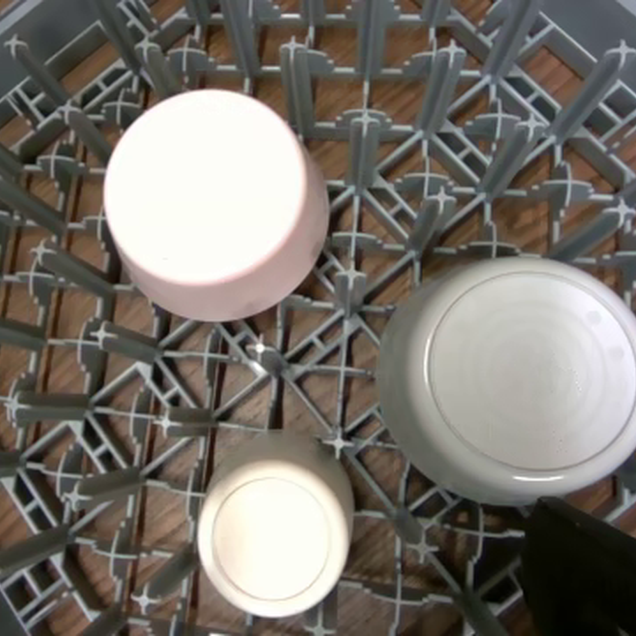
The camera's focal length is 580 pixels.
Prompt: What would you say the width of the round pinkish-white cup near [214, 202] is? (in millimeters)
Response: 103 millimeters.

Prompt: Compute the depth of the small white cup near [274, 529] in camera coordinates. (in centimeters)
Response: 21.5 centimeters.

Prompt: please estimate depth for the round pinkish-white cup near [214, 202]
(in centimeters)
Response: 26.7 centimeters.

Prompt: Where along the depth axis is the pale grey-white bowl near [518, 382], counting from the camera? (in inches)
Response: 9.0 inches.

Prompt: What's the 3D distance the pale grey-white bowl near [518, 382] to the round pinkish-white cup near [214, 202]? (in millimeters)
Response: 152 millimeters.

